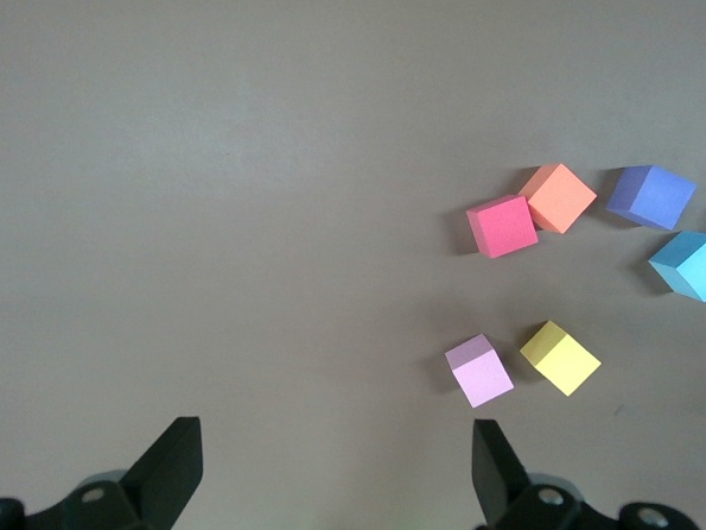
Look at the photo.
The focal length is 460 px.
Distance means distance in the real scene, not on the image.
1. Find the distance between the spot at column 107, row 12 and the spot at column 553, row 204.
23.7 inches.
2. What is the depth value of the spot at column 235, row 207?
24.4 inches.
3. please estimate depth for the spot at column 107, row 12
23.0 inches.
